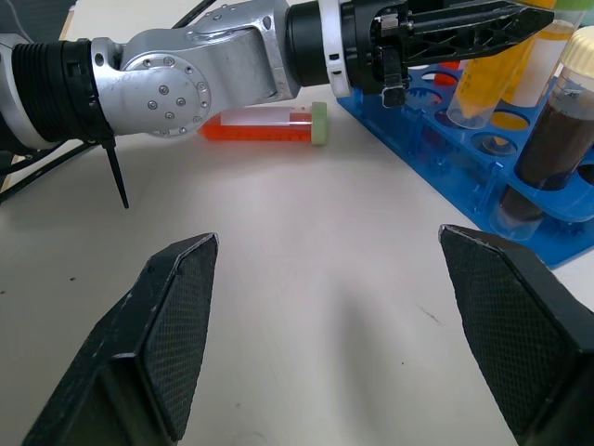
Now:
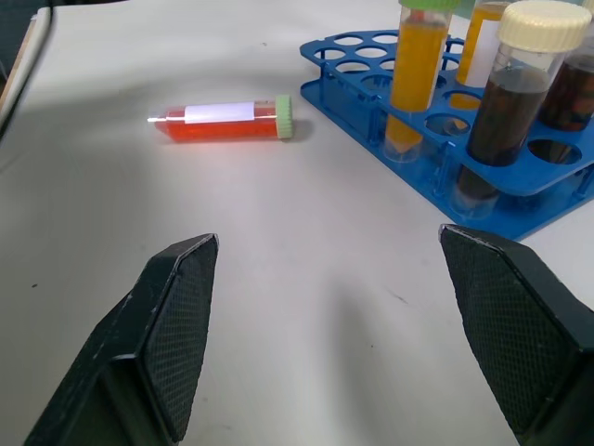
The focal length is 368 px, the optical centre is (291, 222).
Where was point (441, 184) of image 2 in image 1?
[482, 203]
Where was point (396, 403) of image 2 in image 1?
[436, 428]
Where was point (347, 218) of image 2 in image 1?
[384, 231]
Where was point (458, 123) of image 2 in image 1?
[499, 140]
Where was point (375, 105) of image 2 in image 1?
[418, 119]
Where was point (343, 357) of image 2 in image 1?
[381, 375]
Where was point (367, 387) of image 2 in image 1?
[405, 409]
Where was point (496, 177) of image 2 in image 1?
[544, 201]
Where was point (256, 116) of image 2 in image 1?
[291, 122]
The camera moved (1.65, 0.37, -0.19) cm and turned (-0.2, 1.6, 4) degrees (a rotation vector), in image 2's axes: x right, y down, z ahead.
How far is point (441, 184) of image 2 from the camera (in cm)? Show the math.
Match in image 1: (482, 203)
Lens distortion: small
With the camera's turn undone = (482, 203) rotated by (0.2, -1.6, -4) degrees = (467, 189)
Disparity in x = 467 − 441 = 26 px
Pixels from centre = 467 − 291 = 176 px
Depth = (focal length × move right − pixels from centre × move ahead) ÷ disparity = (368 × 1.65 − 176 × (-0.19)) ÷ 26 = (607.2 − (-33.44)) ÷ 26 = 640.64 ÷ 26 = 24.6 cm
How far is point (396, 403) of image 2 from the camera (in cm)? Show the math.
Match in image 1: (436, 428)
Lens distortion: small
With the camera's turn undone = (436, 428) rotated by (0.2, -1.6, -4) degrees = (438, 414)
Disparity in x = 438 − 396 = 42 px
Pixels from centre = 438 − 291 = 147 px
Depth = (focal length × move right − pixels from centre × move ahead) ÷ disparity = (368 × 1.65 − 147 × (-0.19)) ÷ 42 = (607.2 − (-27.93)) ÷ 42 = 635.13 ÷ 42 = 15.1 cm
